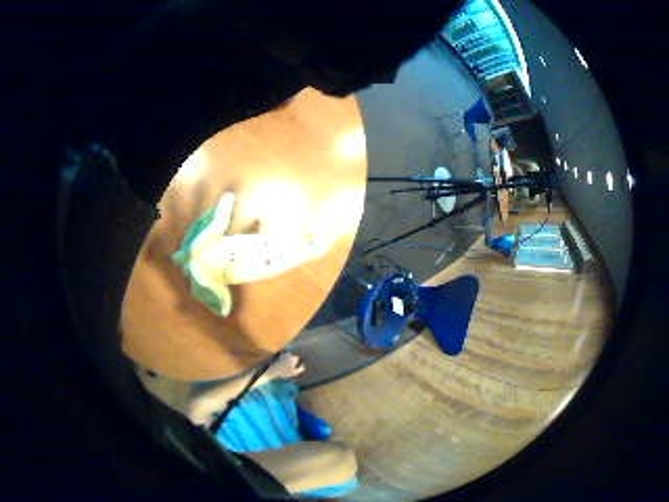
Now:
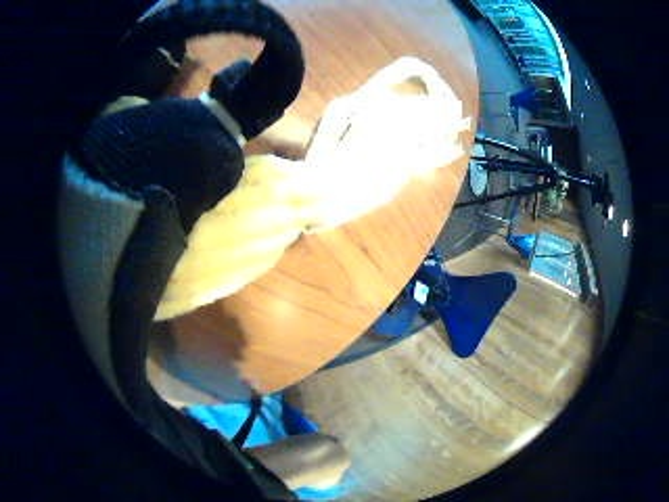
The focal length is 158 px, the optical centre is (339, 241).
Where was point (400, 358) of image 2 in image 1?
[395, 365]
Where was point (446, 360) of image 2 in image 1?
[438, 360]
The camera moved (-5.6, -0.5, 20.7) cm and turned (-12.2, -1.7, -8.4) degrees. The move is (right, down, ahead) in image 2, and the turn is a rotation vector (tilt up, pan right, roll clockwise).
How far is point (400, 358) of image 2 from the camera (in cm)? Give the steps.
In image 1: (395, 365)
Lens distortion: too large to triangulate
Estimated depth ≈ 64.6 cm
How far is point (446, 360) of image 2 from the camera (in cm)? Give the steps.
In image 1: (438, 360)
Lens distortion: too large to triangulate
Estimated depth ≈ 58.1 cm
